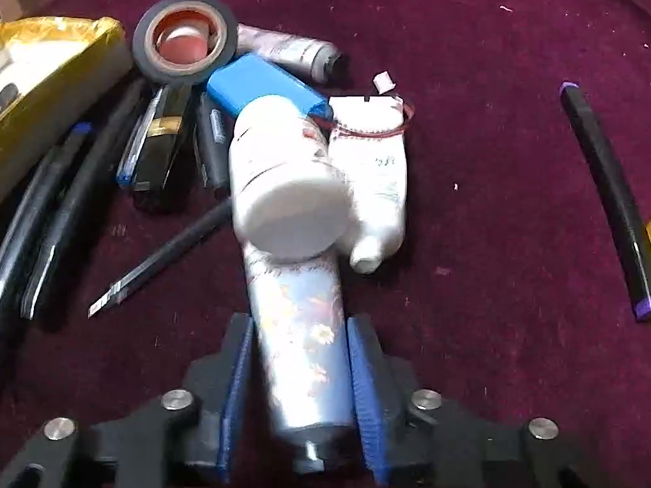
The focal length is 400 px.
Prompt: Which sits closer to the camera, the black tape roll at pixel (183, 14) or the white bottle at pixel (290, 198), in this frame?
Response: the white bottle

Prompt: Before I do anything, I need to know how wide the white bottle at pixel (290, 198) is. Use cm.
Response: about 3.5 centimetres

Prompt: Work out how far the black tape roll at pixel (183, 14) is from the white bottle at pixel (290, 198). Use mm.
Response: about 162 millimetres

